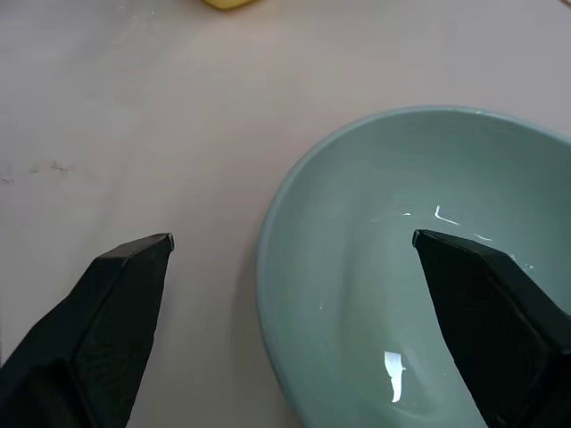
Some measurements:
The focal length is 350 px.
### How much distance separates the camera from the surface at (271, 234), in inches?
4.3 in

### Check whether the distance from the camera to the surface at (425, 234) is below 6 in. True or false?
true

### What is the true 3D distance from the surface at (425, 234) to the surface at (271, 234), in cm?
4.4 cm

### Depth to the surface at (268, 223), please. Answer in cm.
10.9 cm

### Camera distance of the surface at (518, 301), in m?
0.062 m

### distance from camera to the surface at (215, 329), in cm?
12.9 cm

